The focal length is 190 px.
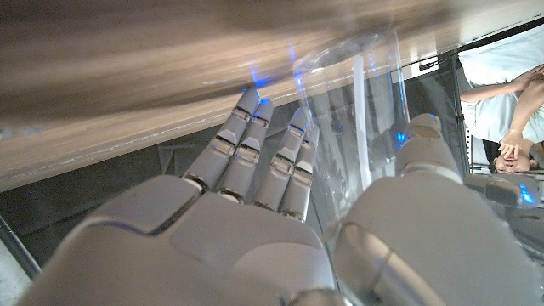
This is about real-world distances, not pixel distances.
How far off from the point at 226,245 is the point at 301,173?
0.075 meters

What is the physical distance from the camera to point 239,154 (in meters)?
0.111

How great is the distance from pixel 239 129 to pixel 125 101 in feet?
0.198

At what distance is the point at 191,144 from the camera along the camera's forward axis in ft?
1.886

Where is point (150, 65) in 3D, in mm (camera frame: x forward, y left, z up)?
(68, 45, 32)

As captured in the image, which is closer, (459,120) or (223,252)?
(223,252)

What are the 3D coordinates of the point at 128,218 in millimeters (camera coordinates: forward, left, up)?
(57, 44, -16)

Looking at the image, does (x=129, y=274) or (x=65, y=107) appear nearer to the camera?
(x=129, y=274)

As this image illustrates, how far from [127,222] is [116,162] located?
61.0 cm

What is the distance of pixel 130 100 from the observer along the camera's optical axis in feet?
0.329

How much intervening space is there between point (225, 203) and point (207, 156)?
0.037 metres

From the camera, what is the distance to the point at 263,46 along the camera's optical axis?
0.084 metres

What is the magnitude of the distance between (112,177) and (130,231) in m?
0.617

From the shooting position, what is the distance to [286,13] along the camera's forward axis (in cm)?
6.2

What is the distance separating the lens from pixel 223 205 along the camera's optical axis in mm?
70

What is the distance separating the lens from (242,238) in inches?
2.45

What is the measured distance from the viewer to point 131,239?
5.3 centimetres

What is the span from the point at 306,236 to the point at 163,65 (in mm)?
80

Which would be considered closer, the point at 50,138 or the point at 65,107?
the point at 65,107

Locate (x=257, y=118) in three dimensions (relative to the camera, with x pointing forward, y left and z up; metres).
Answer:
(0.131, 0.012, 0.026)

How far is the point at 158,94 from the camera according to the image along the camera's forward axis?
10.5 centimetres

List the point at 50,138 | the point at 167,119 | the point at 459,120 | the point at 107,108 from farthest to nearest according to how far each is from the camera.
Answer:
the point at 459,120 → the point at 167,119 → the point at 50,138 → the point at 107,108

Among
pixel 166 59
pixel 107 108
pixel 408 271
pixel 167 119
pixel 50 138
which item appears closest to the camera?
pixel 408 271
